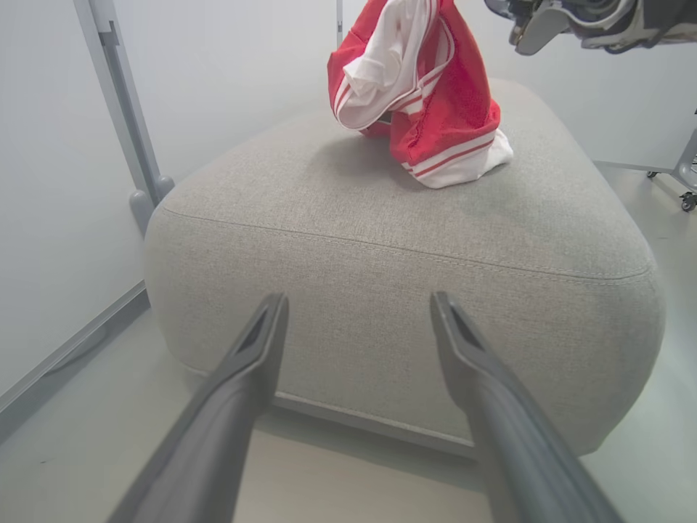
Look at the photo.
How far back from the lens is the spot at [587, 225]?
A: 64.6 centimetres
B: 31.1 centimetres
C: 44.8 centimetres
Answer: B
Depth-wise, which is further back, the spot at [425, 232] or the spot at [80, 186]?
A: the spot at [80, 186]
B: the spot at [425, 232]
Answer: A
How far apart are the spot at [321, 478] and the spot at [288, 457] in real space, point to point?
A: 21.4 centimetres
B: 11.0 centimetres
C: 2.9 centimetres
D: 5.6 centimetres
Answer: D
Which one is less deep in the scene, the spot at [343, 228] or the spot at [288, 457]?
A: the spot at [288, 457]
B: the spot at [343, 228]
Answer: B
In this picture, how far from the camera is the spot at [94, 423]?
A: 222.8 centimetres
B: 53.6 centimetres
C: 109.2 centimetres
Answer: B
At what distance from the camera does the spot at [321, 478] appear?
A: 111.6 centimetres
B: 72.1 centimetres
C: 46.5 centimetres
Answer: C
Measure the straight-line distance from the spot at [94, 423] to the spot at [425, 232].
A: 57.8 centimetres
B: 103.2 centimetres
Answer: A
